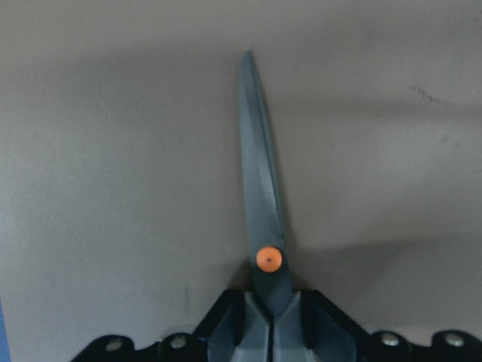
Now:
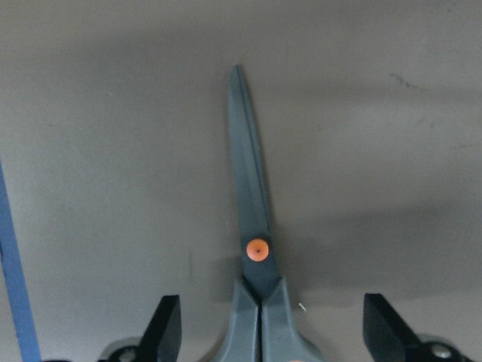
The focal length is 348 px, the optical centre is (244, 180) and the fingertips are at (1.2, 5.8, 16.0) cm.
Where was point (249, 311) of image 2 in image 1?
[260, 330]
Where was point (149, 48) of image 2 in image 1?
[147, 54]
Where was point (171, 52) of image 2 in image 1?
[171, 58]
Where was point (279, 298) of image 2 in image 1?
[292, 317]
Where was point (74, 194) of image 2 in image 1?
[59, 213]
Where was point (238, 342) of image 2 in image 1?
out of view
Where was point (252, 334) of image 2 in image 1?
[263, 357]
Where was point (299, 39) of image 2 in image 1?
[311, 45]
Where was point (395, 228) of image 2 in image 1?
[416, 256]
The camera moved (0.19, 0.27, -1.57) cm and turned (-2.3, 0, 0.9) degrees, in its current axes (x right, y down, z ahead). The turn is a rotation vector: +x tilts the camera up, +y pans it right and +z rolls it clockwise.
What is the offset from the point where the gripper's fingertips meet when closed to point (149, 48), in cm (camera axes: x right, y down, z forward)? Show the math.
In image 1: (147, 54)
Lens distortion: small
Corrected for the turn = (147, 54) rotated by (2.3, 0, -0.9) degrees = (143, 40)
Shift in y = 40 - 48 = -8 px, too small to triangulate
Depth by eye ≈ 15.0 cm
Right of the camera = (x - centre x) · depth / focal length = (149 - 244) · 15.0 / 348 = -4.1 cm
Down from the camera = (y - centre y) · depth / focal length = (48 - 180) · 15.0 / 348 = -5.7 cm
From the fingertips = (right, down, depth) - fingertips = (-4.1, -5.7, 15.0) - (1.2, 5.8, 16.0) = (-5.3, -11.5, -1.0) cm
Between the fingers? no
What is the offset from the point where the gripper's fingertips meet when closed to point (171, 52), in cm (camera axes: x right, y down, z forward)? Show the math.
In image 1: (171, 58)
Lens distortion: small
Corrected for the turn = (171, 58) rotated by (2.3, 0, -0.9) degrees = (168, 43)
Shift in y = 43 - 52 = -9 px, too small to triangulate
Depth by eye ≈ 15.0 cm
Right of the camera = (x - centre x) · depth / focal length = (171 - 244) · 15.0 / 348 = -3.1 cm
Down from the camera = (y - centre y) · depth / focal length = (52 - 180) · 15.0 / 348 = -5.5 cm
From the fingertips = (right, down, depth) - fingertips = (-3.1, -5.5, 15.0) - (1.2, 5.8, 16.0) = (-4.3, -11.3, -1.0) cm
Between the fingers? no
